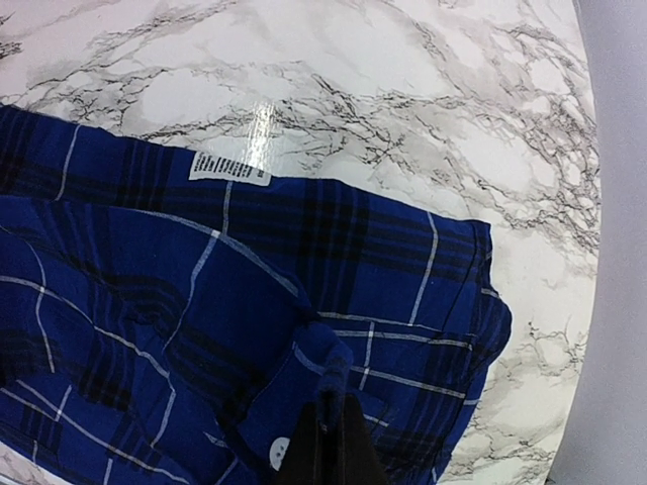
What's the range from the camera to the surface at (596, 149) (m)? 0.271 m or so.
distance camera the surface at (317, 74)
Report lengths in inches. Roughly 9.0 in from the viewpoint.
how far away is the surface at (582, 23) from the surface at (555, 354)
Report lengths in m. Straight line: 0.384 m.
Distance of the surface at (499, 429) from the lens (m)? 0.246 m from the camera.
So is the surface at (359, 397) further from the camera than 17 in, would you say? No.
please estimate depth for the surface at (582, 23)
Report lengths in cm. 27.9 cm.
